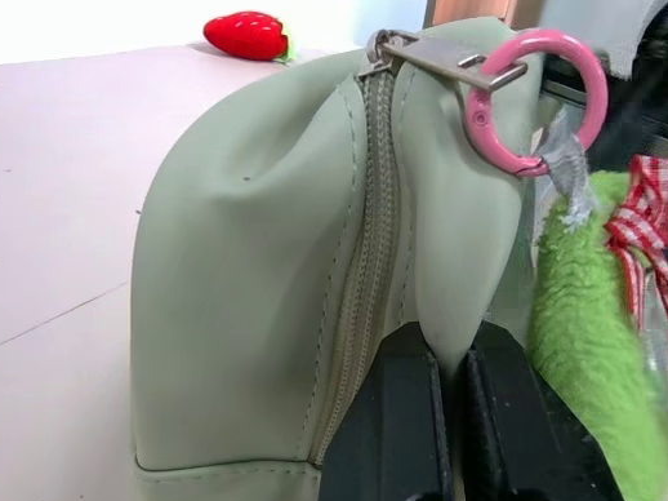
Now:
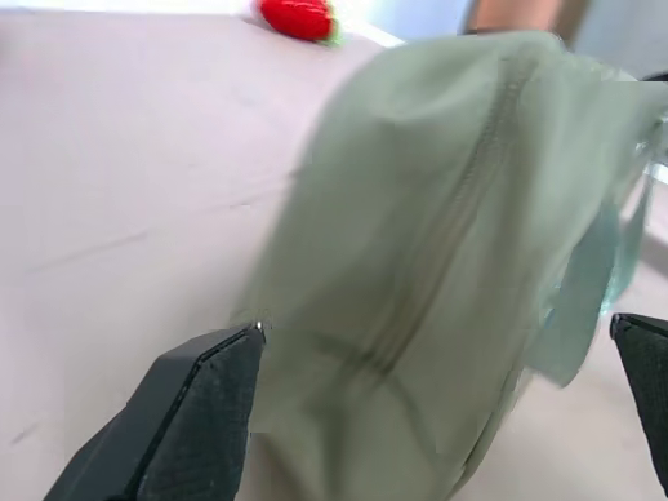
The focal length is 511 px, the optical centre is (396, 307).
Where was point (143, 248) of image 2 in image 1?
[85, 310]
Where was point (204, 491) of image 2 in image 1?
on the gripper
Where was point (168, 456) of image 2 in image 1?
on the gripper
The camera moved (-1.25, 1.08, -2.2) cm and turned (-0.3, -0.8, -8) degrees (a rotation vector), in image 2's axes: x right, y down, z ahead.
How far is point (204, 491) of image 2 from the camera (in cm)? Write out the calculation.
Same point in image 1: it moves with the camera, so can't triangulate
Estimated depth ≈ 7.2 cm
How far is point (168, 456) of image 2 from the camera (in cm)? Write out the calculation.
Same point in image 1: it moves with the camera, so can't triangulate
Estimated depth ≈ 6.3 cm
